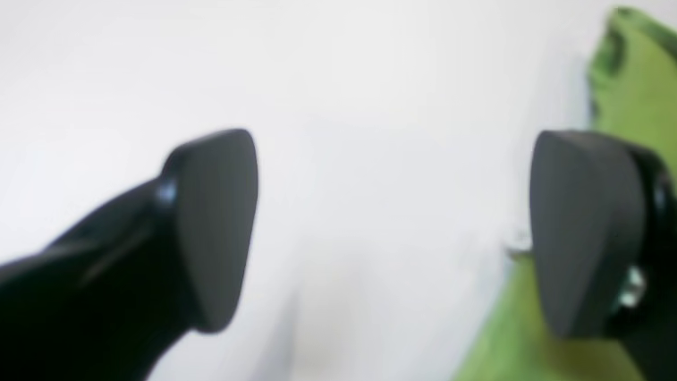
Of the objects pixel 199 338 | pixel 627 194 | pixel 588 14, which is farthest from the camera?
pixel 588 14

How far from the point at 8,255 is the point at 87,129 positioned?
4.6 cm

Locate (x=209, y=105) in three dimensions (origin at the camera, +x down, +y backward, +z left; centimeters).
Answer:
(-3.1, -18.5, 4.6)

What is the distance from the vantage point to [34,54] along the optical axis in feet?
0.586

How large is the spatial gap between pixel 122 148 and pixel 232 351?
78mm

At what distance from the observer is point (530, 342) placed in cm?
18.1

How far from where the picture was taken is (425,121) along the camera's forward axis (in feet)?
0.660

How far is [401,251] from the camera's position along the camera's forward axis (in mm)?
186

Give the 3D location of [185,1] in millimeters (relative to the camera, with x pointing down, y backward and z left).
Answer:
(-72, -194, 57)

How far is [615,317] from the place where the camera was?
76 millimetres

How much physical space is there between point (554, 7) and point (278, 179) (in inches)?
6.37

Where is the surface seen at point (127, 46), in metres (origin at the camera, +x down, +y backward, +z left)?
(-0.052, -0.185, 0.075)

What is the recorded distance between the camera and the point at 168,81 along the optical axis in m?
0.185

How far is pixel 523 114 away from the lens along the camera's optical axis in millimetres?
212

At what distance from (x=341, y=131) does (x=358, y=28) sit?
47 millimetres

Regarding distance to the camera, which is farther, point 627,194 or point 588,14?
point 588,14

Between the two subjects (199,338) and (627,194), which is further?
(199,338)

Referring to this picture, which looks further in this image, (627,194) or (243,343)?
(243,343)

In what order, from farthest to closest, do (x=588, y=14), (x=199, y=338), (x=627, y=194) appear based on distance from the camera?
(x=588, y=14)
(x=199, y=338)
(x=627, y=194)

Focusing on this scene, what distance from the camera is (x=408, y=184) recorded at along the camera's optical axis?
0.632 ft

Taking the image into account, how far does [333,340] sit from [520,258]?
0.083 metres

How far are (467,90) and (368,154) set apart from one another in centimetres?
5.6

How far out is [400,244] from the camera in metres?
0.186
